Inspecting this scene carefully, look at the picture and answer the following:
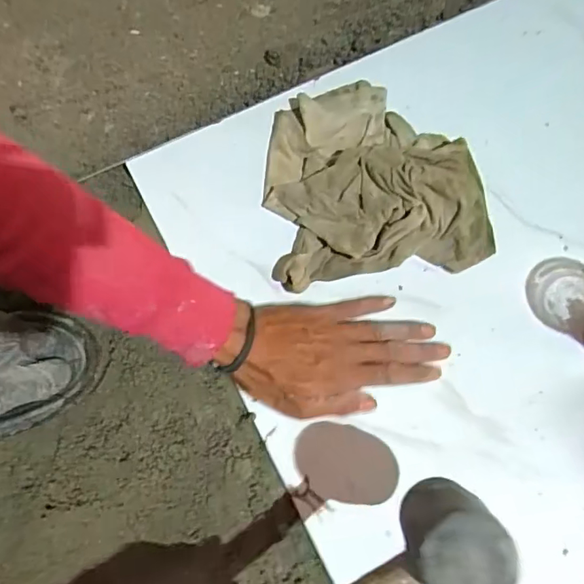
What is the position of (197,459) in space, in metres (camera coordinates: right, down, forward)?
(-0.083, 0.147, 0.447)

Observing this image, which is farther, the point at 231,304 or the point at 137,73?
the point at 137,73

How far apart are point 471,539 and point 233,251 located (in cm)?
32.9

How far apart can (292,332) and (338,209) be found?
13.4 cm

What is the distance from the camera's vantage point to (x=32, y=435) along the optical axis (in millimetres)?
458

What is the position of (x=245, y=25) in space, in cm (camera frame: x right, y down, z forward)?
(-5.8, -33.3, 63.9)

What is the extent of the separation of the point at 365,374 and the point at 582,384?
0.648 feet

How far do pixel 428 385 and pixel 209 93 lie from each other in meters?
0.417

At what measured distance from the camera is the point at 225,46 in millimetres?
622

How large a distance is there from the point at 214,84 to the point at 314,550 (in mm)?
511

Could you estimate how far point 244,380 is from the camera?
1.370 feet

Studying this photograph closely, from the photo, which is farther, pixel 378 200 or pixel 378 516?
pixel 378 200

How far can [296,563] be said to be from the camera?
41.8cm

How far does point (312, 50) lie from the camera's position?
0.623 m

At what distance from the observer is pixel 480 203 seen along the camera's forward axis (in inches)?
19.00

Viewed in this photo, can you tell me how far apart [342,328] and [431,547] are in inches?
8.15

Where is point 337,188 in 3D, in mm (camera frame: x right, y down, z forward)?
(43, -99, 488)

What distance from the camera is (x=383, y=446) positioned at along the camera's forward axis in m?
0.434

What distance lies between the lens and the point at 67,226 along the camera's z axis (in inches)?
12.05

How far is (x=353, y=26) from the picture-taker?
0.616 meters

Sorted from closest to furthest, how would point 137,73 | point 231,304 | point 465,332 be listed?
1. point 231,304
2. point 465,332
3. point 137,73

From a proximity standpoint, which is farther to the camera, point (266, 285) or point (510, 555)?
point (266, 285)

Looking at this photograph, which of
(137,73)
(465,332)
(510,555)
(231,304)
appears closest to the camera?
(510,555)
